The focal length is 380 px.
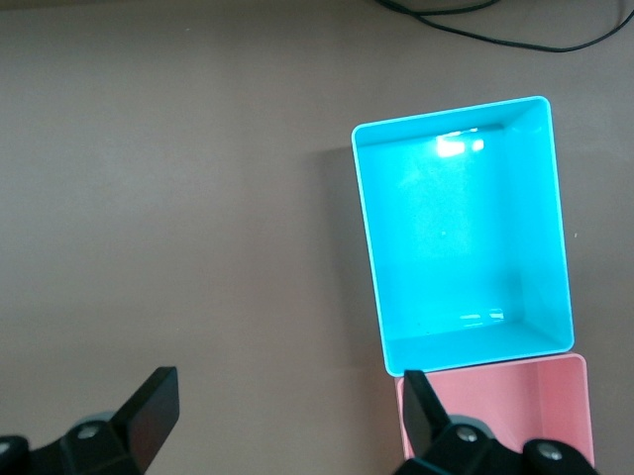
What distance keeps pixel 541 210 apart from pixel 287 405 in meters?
0.461

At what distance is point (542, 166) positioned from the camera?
47.9 cm

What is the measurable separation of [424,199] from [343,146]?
5.60 inches

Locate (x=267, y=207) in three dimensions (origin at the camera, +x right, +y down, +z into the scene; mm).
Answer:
(-77, -47, 572)

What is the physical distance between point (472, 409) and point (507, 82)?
0.489 metres

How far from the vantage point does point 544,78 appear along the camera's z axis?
546mm

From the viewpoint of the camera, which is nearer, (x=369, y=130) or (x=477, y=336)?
(x=369, y=130)

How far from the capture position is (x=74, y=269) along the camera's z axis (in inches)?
23.07

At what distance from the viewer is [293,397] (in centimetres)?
59.4

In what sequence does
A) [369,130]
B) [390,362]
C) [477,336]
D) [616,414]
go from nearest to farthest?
1. [369,130]
2. [390,362]
3. [477,336]
4. [616,414]

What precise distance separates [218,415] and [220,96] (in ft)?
1.602

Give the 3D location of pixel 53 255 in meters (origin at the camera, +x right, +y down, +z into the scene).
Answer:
(-0.409, 0.026, 0.585)

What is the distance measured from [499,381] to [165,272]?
53.4 centimetres

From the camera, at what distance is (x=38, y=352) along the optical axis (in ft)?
1.960

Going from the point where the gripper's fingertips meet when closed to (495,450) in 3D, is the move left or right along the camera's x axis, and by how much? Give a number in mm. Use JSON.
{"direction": "right", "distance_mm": 58}

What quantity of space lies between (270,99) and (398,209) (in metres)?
0.247

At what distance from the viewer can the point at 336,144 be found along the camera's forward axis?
56.2 centimetres

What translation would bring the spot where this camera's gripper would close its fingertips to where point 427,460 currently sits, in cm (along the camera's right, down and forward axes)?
(3.7, -0.6, -7.1)

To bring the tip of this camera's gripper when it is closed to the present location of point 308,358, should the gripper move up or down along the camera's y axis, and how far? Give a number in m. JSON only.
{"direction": "down", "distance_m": 0.124}

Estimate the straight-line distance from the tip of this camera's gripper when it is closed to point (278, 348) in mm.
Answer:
442

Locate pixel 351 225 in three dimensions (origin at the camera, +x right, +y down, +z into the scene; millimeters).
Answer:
(47, -21, 571)

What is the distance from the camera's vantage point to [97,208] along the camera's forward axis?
578 millimetres

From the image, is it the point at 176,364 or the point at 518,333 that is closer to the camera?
the point at 518,333

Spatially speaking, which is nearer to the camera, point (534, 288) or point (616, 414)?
point (534, 288)

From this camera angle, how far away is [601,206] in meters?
0.559

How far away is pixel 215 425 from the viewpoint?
0.600 metres

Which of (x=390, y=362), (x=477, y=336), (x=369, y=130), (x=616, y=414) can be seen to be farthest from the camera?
(x=616, y=414)
